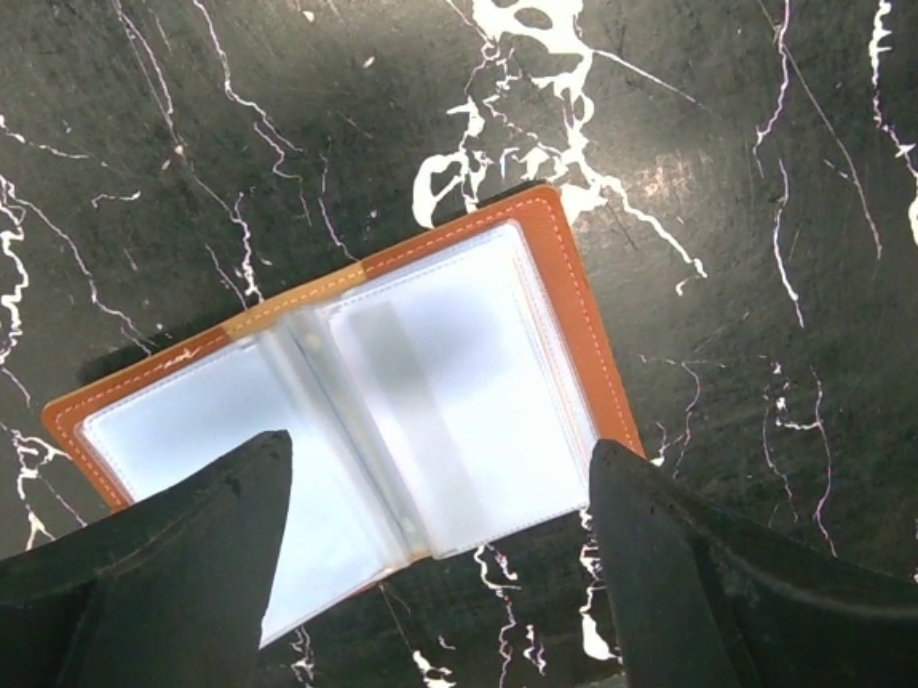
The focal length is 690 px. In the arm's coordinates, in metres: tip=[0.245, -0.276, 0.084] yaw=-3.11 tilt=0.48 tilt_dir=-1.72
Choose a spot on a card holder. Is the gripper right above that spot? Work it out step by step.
Card holder: at (470, 364)
Spot straight below the gripper: (421, 362)
Error right in the image ≈ 0.014 m
Error up in the image ≈ -0.001 m
Image right, in the arm's axes = (cos(yaw), sin(yaw)) = (cos(-3.11), sin(-3.11)) = (-1.000, -0.032)
Image up, in the arm's axes = (-sin(yaw), cos(yaw)) = (0.032, -1.000)
Move = error right * image right + error up * image up = 0.014 * (-1.000, -0.032) + (-0.001) * (0.032, -1.000) = (-0.014, 0.001) m
New position = tip + move = (0.245, -0.276) + (-0.014, 0.001) = (0.231, -0.275) m
Distance to move = sqrt((-0.014)^2 + 0.001^2) = 0.014 m
Lined up (within 0.02 m)? 0.014 < 0.02, so yes
